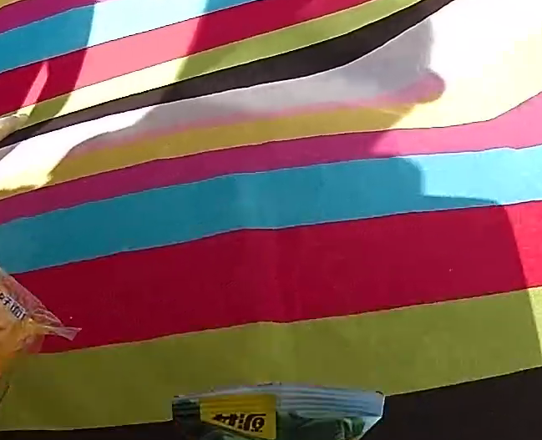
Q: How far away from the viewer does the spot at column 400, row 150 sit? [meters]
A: About 0.323 m.
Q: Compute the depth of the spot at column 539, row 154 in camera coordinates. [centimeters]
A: About 30.7 cm.
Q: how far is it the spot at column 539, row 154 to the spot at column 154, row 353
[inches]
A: About 10.5 in.
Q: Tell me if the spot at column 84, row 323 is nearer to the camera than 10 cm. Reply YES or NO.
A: NO.
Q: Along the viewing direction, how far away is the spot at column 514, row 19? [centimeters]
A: About 35.3 cm.
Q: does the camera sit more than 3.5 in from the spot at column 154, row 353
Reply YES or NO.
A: YES.
